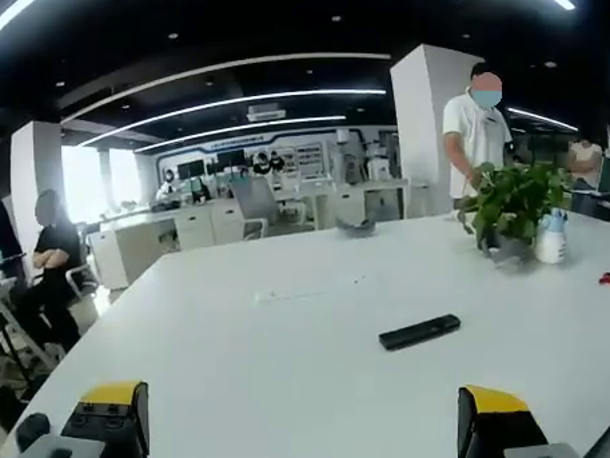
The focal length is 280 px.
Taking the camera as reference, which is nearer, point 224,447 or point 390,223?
point 224,447

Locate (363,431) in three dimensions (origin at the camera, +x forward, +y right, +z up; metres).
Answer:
(0.254, 0.067, -0.229)

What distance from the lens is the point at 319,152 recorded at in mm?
4876

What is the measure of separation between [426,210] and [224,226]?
1.98 m

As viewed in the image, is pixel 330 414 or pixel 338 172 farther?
pixel 338 172

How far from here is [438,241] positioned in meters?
0.88

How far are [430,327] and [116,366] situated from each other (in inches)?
22.61

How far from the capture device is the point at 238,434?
26.5cm

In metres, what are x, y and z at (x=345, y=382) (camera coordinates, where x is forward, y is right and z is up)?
(0.344, 0.055, -0.210)

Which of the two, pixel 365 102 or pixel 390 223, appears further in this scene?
pixel 365 102

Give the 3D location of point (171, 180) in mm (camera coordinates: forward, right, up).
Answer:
(4329, -2242, 831)

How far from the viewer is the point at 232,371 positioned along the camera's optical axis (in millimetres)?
389

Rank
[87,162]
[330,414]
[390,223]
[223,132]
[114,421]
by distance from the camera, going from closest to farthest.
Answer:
[114,421] → [330,414] → [390,223] → [87,162] → [223,132]

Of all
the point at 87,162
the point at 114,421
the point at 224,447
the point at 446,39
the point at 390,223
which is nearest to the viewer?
the point at 114,421

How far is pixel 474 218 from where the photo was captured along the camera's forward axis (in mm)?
739

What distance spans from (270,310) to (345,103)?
455.8 centimetres

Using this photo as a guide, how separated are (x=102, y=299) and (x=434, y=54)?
390.3cm

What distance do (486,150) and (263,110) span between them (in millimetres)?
3898

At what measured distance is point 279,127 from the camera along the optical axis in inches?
188.43

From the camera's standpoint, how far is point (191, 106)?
12.031 ft

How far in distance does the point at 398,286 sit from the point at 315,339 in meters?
0.25

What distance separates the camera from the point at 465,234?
91.0cm

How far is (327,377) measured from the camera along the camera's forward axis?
359 millimetres
